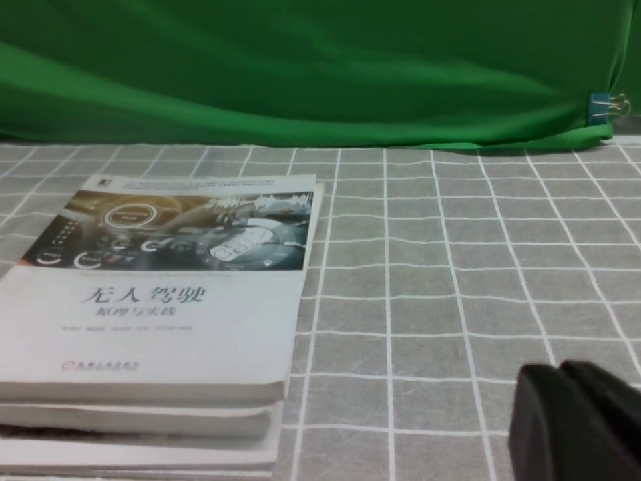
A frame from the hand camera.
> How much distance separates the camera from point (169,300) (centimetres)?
35.9 cm
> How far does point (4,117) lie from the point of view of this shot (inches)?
25.5 in
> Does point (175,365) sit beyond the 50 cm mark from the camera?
No
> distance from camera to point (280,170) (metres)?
0.584 m
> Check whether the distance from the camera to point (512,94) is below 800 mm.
Yes
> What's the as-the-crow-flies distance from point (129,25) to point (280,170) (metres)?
0.200 m
